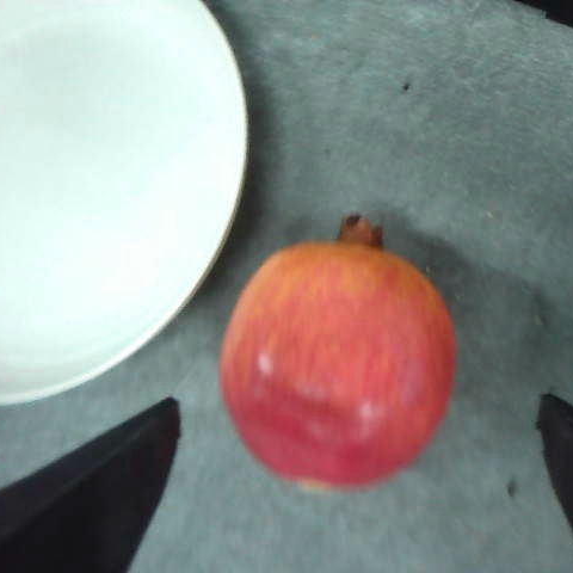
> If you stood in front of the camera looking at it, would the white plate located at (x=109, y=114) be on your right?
yes
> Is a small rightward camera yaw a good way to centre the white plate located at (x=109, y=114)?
no
